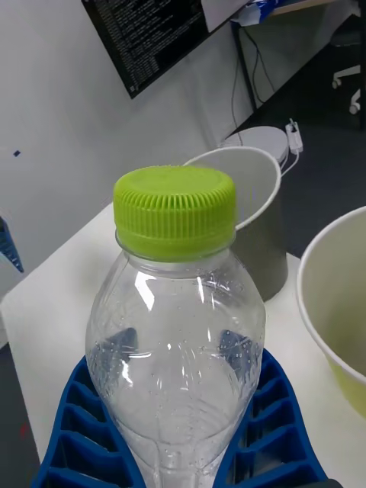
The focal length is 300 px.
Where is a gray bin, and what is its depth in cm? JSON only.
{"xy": [259, 241], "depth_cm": 42.5}
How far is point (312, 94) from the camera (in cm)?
236.4
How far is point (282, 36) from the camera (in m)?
2.379
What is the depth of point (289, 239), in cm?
152.4
